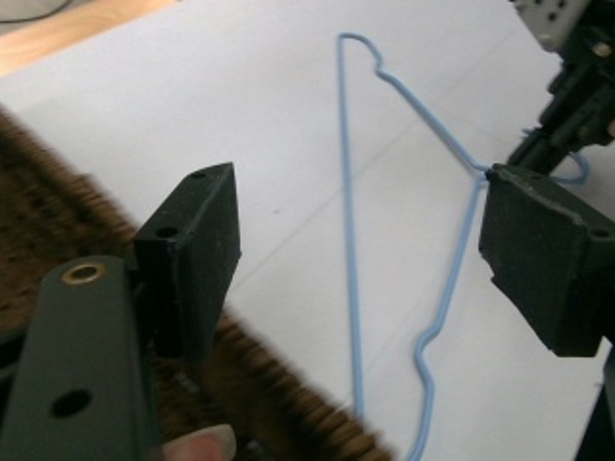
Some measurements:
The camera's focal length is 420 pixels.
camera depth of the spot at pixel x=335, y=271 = 26.4 cm
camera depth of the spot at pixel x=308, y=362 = 23.1 cm
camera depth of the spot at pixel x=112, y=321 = 6.6 cm
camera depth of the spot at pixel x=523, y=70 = 40.2 cm
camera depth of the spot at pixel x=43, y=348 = 6.1 cm
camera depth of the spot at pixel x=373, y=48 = 41.6 cm
